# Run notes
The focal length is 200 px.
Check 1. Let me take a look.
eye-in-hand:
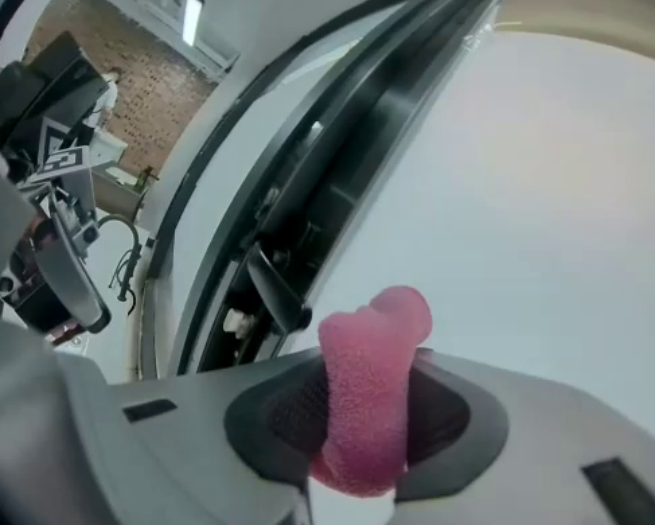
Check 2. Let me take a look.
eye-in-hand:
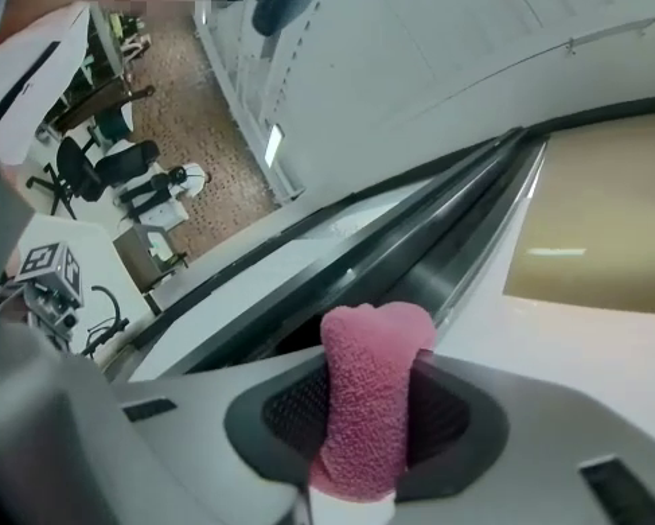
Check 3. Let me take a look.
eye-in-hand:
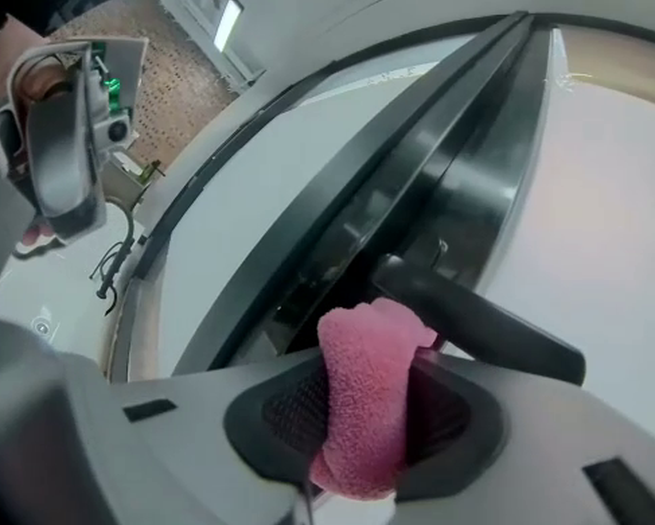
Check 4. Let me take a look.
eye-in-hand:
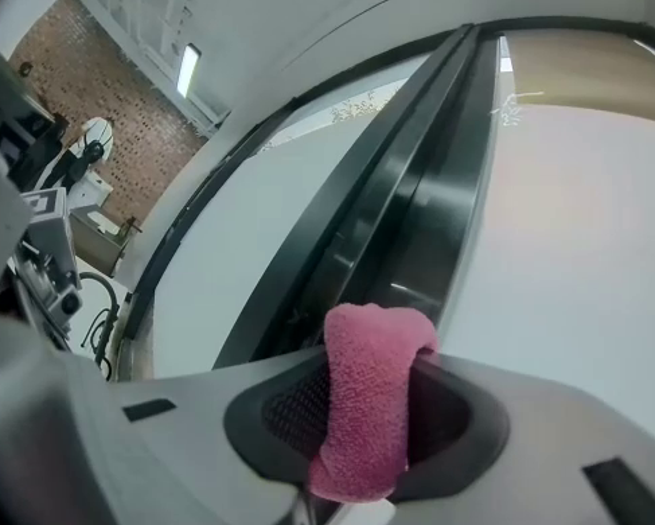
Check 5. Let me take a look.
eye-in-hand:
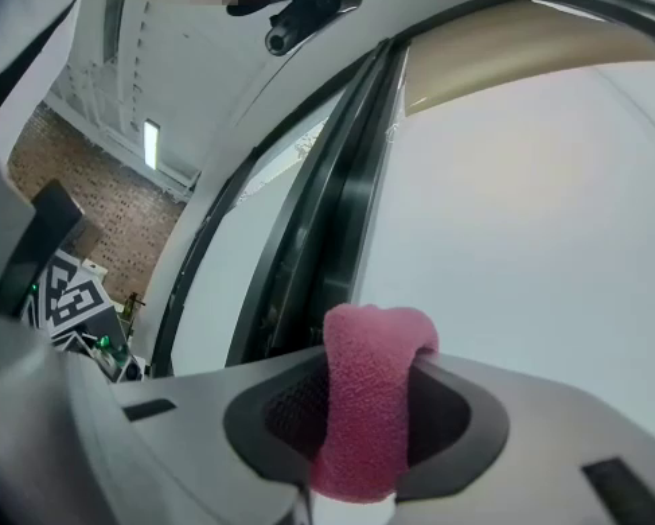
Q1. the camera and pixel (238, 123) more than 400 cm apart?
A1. no

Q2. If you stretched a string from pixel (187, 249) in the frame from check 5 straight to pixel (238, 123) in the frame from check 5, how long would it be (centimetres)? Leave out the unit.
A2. 153.7

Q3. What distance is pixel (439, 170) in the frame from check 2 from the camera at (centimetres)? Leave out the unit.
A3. 109.4

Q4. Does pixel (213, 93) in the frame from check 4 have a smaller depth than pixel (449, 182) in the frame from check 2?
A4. no

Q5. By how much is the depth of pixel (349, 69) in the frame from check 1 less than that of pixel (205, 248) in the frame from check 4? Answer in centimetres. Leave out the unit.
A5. 68.9

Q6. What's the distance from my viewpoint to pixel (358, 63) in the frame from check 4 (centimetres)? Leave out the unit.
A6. 105.3

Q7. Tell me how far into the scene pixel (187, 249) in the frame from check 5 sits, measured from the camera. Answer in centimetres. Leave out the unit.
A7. 230.6

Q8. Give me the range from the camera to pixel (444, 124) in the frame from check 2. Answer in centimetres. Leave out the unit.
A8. 91.0

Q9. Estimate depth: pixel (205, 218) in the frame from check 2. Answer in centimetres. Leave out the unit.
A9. 344.9

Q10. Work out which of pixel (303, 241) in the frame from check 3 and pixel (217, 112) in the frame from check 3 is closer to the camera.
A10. pixel (303, 241) in the frame from check 3

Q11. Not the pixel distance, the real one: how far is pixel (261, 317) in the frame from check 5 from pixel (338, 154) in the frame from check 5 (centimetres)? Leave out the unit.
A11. 30.4

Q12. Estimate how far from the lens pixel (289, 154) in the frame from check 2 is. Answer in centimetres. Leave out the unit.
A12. 309.6

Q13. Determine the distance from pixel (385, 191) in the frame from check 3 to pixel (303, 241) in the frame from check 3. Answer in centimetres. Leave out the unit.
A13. 8.5

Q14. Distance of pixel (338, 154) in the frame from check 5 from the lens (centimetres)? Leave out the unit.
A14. 34.9

